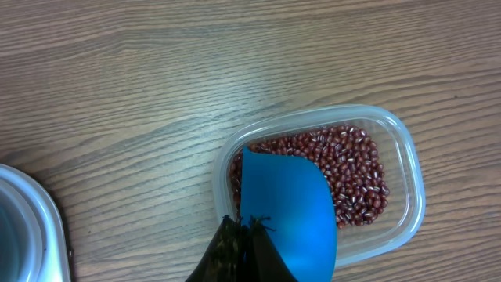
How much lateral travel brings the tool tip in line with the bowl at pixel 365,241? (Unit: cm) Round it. 9 cm to the right.
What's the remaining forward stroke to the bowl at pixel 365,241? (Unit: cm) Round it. Approximately 8 cm.
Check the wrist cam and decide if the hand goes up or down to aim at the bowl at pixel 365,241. Down.
